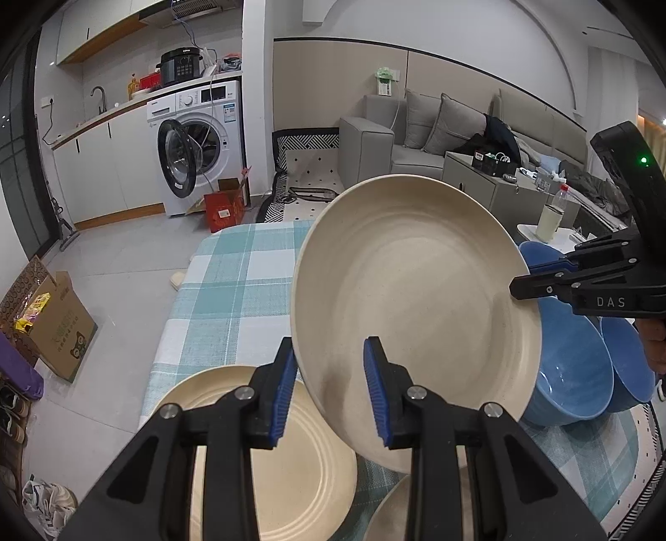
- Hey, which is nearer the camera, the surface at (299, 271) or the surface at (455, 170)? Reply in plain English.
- From the camera's viewpoint, the closer of the surface at (299, 271) and the surface at (455, 170) is the surface at (299, 271).
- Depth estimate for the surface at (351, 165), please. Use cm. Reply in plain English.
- The depth of the surface at (351, 165) is 149.4 centimeters.
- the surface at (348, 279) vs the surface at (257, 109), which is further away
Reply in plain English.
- Between the surface at (257, 109) and the surface at (348, 279), the one that lies farther from the camera is the surface at (257, 109).
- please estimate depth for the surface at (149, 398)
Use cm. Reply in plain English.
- Measured from the camera, the surface at (149, 398) is 20.8 centimeters away.
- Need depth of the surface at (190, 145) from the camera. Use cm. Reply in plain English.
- Seen from the camera, the surface at (190, 145) lies at a depth of 101.9 centimeters.
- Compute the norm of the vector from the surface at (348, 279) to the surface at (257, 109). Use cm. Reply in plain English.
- As the crow flies, the surface at (348, 279) to the surface at (257, 109) is 150.2 centimeters.
